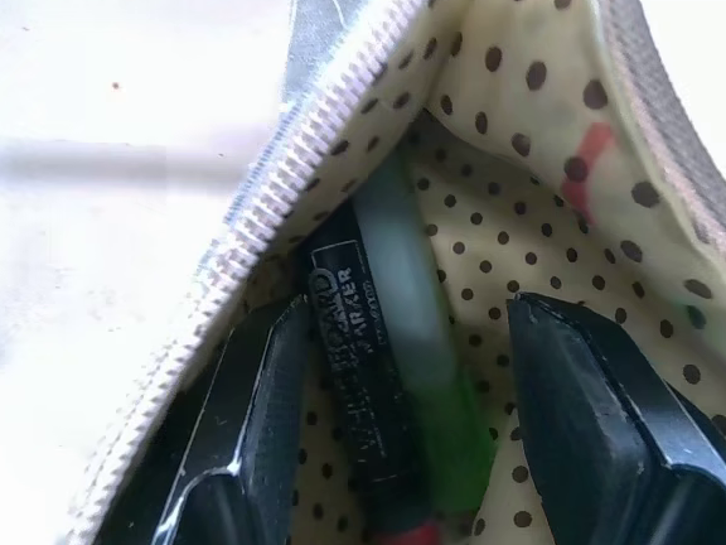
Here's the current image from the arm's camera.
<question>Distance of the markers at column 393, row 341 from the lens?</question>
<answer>about 11.1cm</answer>
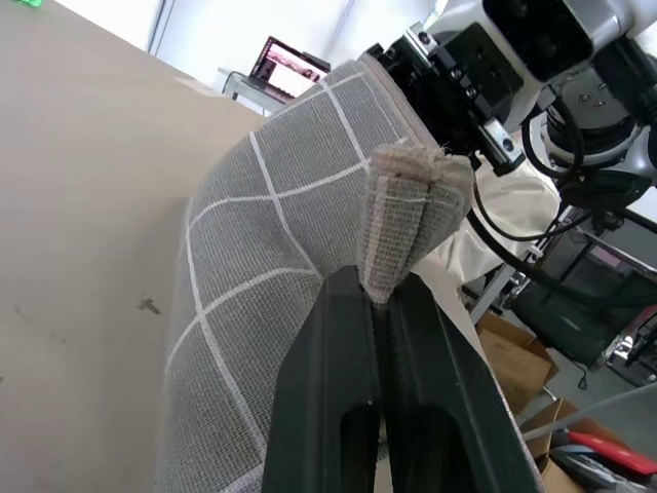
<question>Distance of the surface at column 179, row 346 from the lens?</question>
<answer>about 11.4cm</answer>
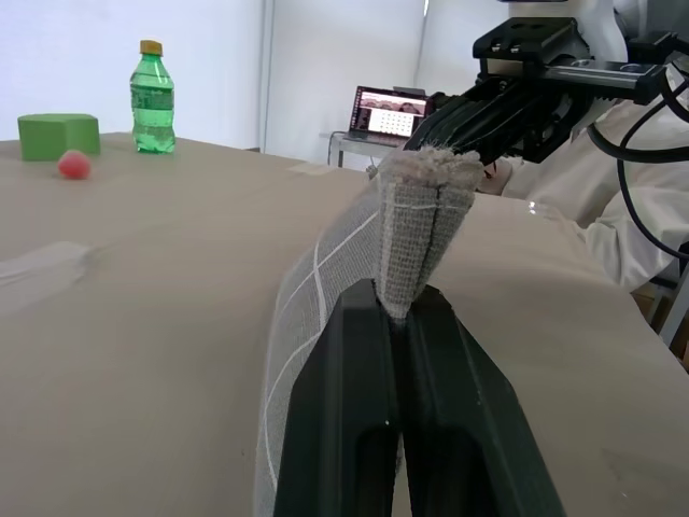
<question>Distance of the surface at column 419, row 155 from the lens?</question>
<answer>about 6.8cm</answer>
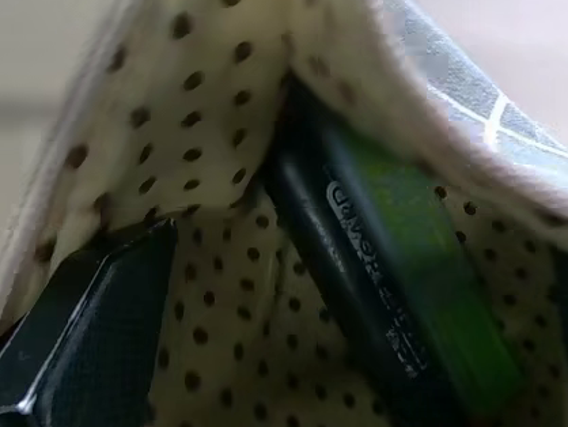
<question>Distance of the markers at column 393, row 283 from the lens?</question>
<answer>about 10.1cm</answer>
